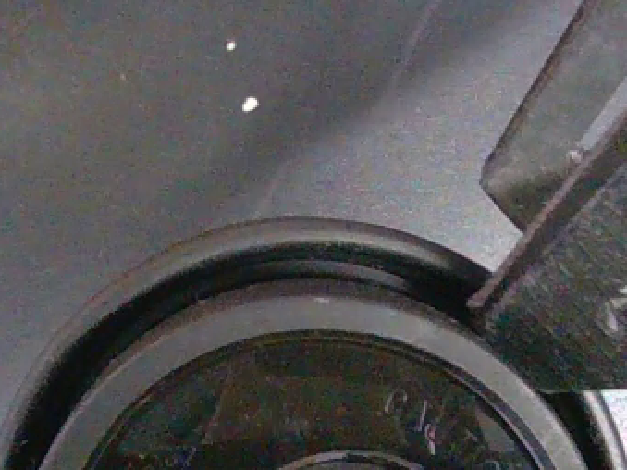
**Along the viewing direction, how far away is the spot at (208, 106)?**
Roughly 20.8 centimeters from the viewpoint.

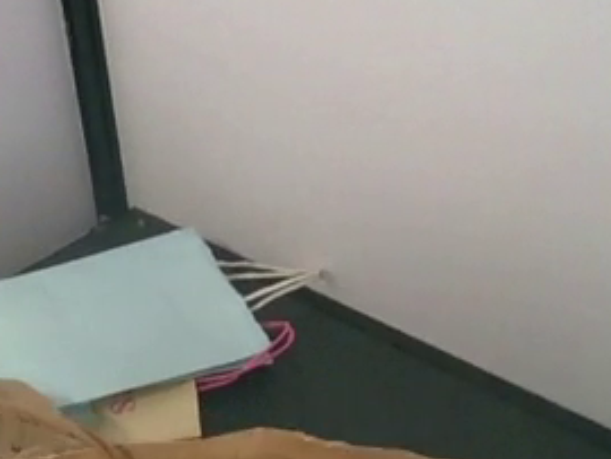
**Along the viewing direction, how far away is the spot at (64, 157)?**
Roughly 100.1 centimeters from the viewpoint.

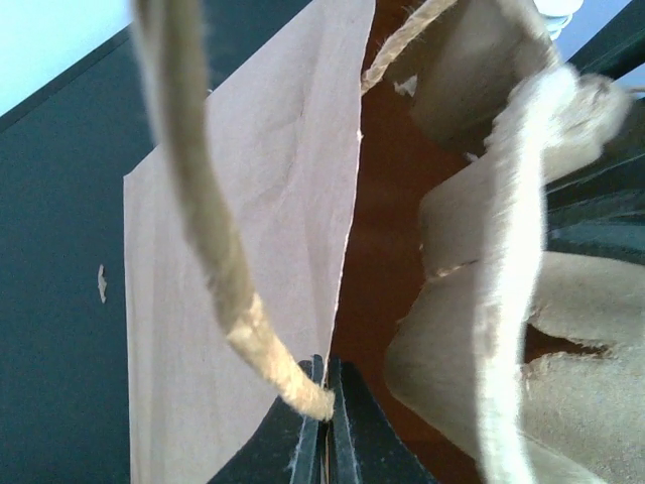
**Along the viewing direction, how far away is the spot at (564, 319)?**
Roughly 12.3 centimeters from the viewpoint.

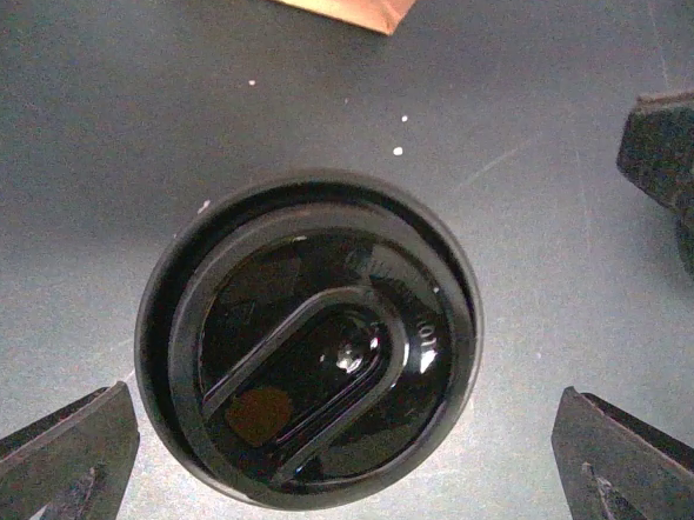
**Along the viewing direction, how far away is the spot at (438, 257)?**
Roughly 11.0 centimeters from the viewpoint.

